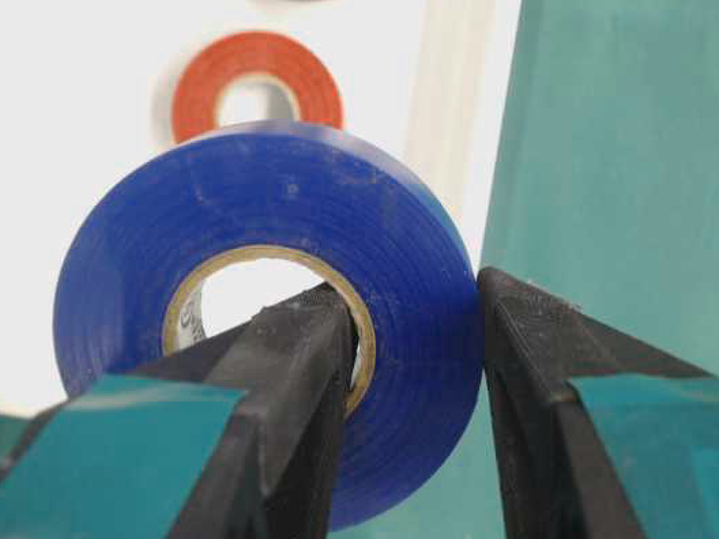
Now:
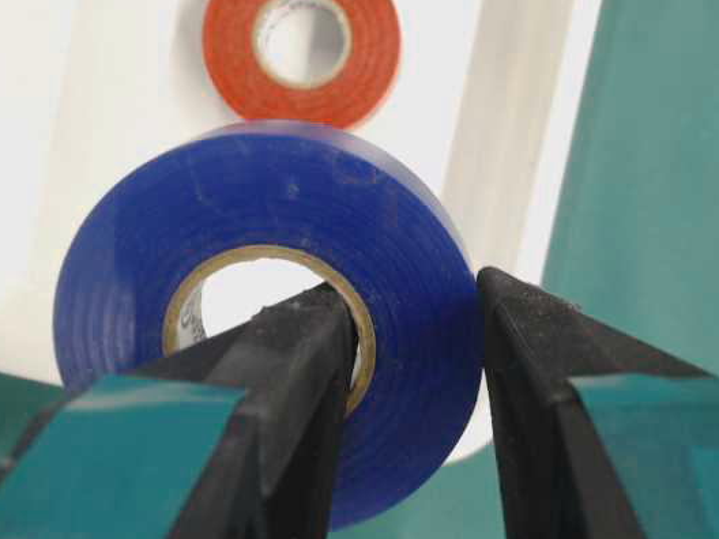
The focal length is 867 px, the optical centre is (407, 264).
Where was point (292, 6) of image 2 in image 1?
[247, 87]
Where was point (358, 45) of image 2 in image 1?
[306, 120]
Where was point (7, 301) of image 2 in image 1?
[14, 350]
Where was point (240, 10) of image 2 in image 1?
[203, 94]
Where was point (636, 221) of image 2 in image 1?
[556, 257]
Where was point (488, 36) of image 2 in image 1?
[420, 103]
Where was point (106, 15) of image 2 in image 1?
[89, 99]
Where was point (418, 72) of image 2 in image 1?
[361, 137]
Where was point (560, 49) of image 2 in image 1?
[476, 119]
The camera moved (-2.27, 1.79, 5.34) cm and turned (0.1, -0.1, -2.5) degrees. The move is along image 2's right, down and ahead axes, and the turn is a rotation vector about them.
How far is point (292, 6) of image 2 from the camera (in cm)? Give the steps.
In image 1: (247, 87)
Lens distortion: small
Corrected for the turn = (247, 87) rotated by (-0.1, 0.1, 2.5) degrees = (256, 82)
Shift in y = 82 − 6 = 76 px
Pixels from centre = 82 − 264 = -182 px
Depth = (focal length × move down − pixels from centre × move ahead) / shift = (867 × 1.79 − (-182) × 5.34) / 76 = (1551.93 − (-971.88)) / 76 = 2523.81 / 76 = 33.2 cm
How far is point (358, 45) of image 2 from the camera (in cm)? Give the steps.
In image 1: (306, 120)
Lens distortion: small
Corrected for the turn = (306, 120) rotated by (-0.1, 0.1, 2.5) degrees = (314, 117)
Shift in y = 117 − 45 = 72 px
Pixels from centre = 117 − 264 = -147 px
Depth = (focal length × move down − pixels from centre × move ahead) / shift = (867 × 1.79 − (-147) × 5.34) / 72 = (1551.93 − (-784.98)) / 72 = 2336.91 / 72 = 32.5 cm
